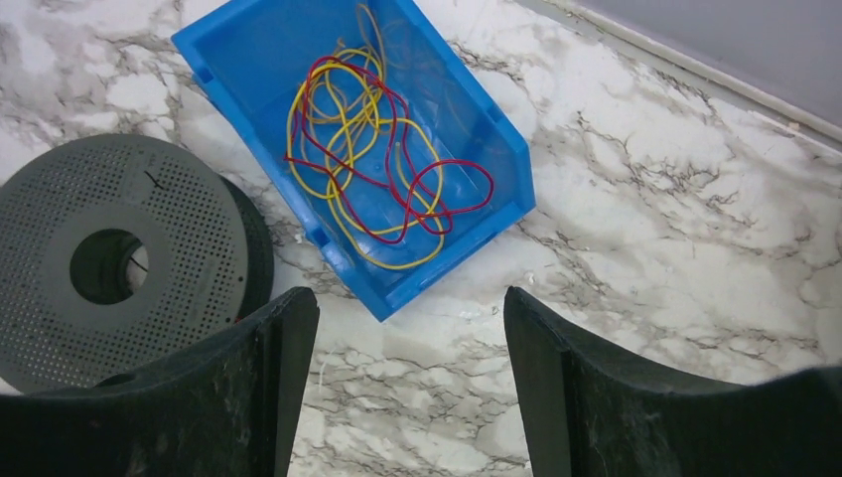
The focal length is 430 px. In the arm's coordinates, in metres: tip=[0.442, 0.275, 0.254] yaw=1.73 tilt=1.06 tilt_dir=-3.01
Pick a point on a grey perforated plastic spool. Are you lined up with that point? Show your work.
Grey perforated plastic spool: pixel (124, 183)
Going straight down, the gripper lands at: (404, 312)
Error right in the picture ≈ -0.207 m
Error up in the picture ≈ 0.092 m
Picture right, in the arm's axes = (cos(yaw), sin(yaw)) = (cos(1.73), sin(1.73)) = (-0.159, 0.987)
Picture up, in the arm's axes = (-sin(yaw), cos(yaw)) = (-0.987, -0.159)
Move = error right × picture right + error up × picture up = -0.207 × (-0.159, 0.987) + 0.092 × (-0.987, -0.159) = (-0.058, -0.219) m
New position = tip + move = (0.442, 0.275) + (-0.058, -0.219) = (0.384, 0.056) m
Distance to move = √((-0.058)² + (-0.219)²) = 0.227 m
Lined up (within 0.02 m)? 0.227 ≥ 0.02, so no
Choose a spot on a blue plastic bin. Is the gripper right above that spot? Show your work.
Blue plastic bin: pixel (252, 47)
Going straight down, the gripper lands at: (404, 312)
Error right in the picture ≈ -0.116 m
Error up in the picture ≈ 0.195 m
Picture right, in the arm's axes = (cos(yaw), sin(yaw)) = (cos(1.73), sin(1.73)) = (-0.159, 0.987)
Picture up, in the arm's axes = (-sin(yaw), cos(yaw)) = (-0.987, -0.159)
Move = error right × picture right + error up × picture up = -0.116 × (-0.159, 0.987) + 0.195 × (-0.987, -0.159) = (-0.174, -0.145) m
New position = tip + move = (0.442, 0.275) + (-0.174, -0.145) = (0.268, 0.130) m
Distance to move = √((-0.174)² + (-0.145)²) = 0.226 m
Lined up (within 0.02 m)? 0.226 ≥ 0.02, so no
